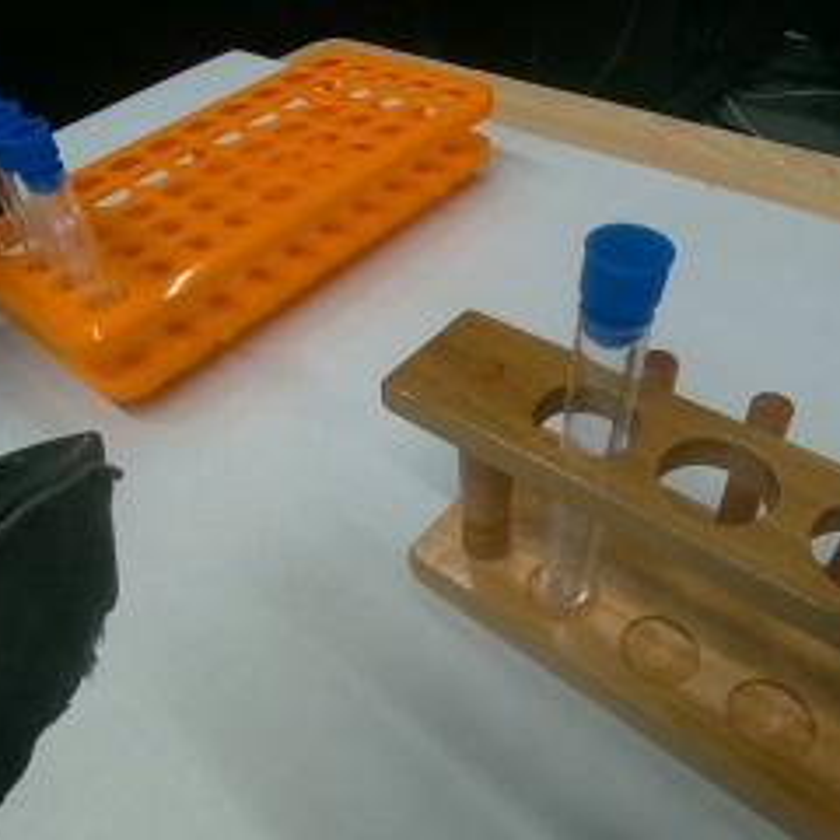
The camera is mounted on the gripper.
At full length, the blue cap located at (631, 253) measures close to twenty-one millimetres.
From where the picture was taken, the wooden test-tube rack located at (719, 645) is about one hundred ninety-eight millimetres away.
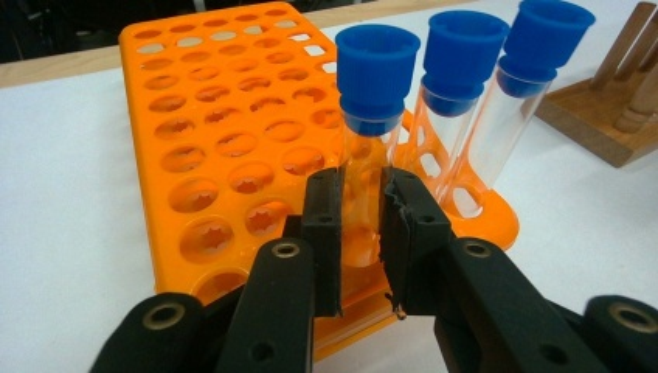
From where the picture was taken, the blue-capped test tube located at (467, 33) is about seventy-three millimetres away.
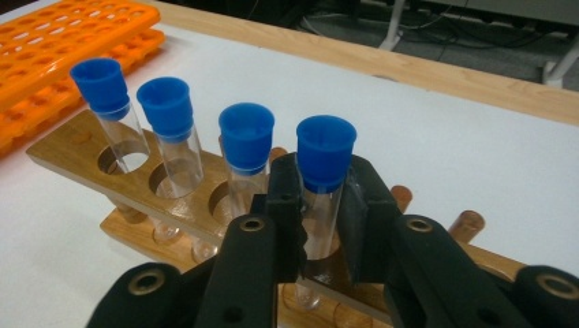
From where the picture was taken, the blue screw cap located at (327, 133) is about seventy-four millimetres away.
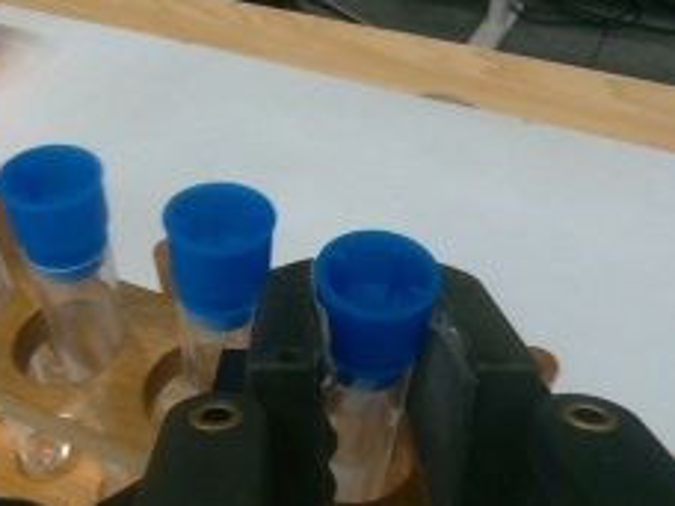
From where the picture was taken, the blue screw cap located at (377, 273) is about eighty-seven millimetres away.
